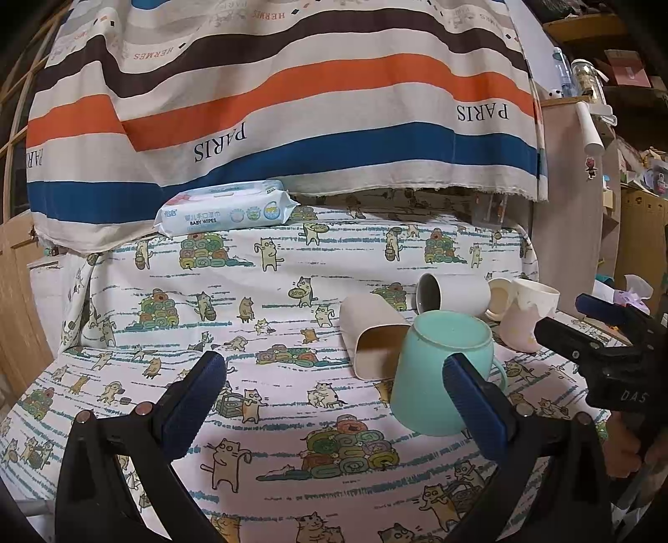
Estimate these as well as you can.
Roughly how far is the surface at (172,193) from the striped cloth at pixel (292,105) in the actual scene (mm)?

256

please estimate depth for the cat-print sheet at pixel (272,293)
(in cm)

37.7

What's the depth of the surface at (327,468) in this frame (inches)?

6.1

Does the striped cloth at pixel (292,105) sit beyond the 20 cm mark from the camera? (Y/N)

Y

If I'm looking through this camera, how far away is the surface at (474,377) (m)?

0.082

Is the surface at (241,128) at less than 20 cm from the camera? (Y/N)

N

